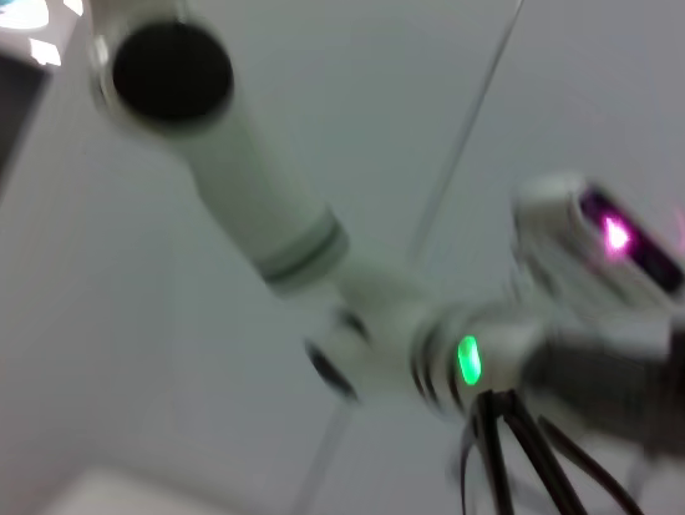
- the point at 13,231 depth estimate (centimetres): 68.6
- the point at 173,452 depth (centimetres): 69.9
- depth reading for the point at 60,417 (centimetres): 69.3
- the point at 201,312 to the point at 60,417 dist (centimetres): 15.9
- the point at 647,197 camera range (centimetres): 71.3
- range to the point at 170,333 (centimetres): 69.7
- viewer distance to the point at 201,312 (centimetres): 69.8
- measured depth of the point at 681,176 (centimetres): 71.4
